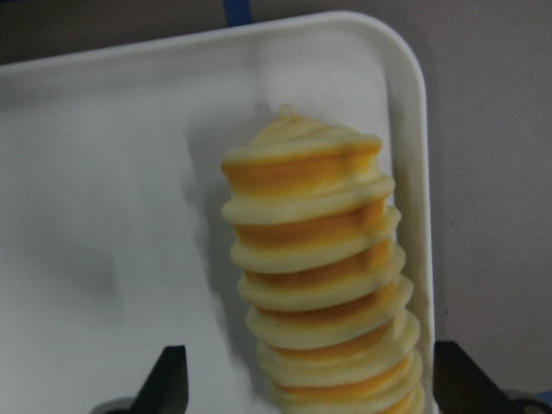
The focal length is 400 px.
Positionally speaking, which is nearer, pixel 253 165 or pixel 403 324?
pixel 253 165

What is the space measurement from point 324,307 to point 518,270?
0.115 metres

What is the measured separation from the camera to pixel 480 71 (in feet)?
0.539

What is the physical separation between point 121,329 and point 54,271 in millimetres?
40

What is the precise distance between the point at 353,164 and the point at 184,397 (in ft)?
0.330

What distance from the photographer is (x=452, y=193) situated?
179 mm

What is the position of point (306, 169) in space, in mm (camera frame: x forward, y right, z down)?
(131, 10, -12)

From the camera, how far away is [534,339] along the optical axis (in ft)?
0.680

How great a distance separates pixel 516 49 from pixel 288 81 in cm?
9.5

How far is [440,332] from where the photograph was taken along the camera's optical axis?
0.662 feet

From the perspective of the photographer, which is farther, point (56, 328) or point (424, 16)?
point (56, 328)

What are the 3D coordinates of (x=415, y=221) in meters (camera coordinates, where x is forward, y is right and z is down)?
(0.175, 0.061, 0.006)

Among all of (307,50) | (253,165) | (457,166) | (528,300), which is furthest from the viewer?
(528,300)

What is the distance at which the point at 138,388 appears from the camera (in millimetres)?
197

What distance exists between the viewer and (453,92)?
6.53 inches

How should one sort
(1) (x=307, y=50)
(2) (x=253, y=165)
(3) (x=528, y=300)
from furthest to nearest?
1. (3) (x=528, y=300)
2. (1) (x=307, y=50)
3. (2) (x=253, y=165)

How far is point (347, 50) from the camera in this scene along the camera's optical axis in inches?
6.14

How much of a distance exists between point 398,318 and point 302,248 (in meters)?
0.052

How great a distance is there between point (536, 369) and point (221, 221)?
0.187 m

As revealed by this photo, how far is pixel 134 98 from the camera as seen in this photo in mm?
156

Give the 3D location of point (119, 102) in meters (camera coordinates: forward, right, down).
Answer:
(0.156, -0.061, -0.041)

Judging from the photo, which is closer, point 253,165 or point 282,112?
point 253,165

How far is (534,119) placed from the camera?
0.172 meters
